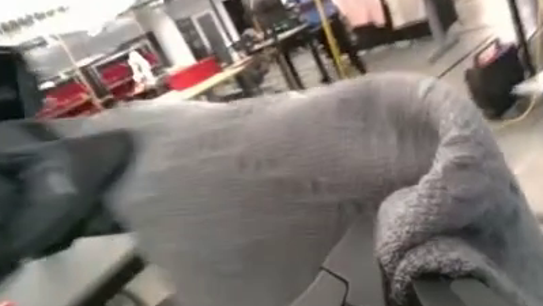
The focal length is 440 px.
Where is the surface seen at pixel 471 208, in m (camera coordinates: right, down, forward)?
(0.044, 0.012, 0.092)

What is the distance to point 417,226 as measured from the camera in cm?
8.9

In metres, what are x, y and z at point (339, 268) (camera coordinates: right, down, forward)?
(0.012, 0.020, 0.073)

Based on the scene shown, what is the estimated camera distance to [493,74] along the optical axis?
10.471 ft

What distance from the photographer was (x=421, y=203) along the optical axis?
0.092 metres

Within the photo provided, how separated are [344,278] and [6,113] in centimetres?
26.2

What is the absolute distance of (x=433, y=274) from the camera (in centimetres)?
7.0

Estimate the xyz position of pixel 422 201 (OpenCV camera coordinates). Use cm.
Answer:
(3.3, 1.1, 9.2)

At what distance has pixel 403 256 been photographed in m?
0.078

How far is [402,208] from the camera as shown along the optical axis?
9.3cm

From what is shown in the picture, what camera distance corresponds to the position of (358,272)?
0.235 ft

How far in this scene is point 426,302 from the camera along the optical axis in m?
0.063

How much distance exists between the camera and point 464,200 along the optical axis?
0.092 meters
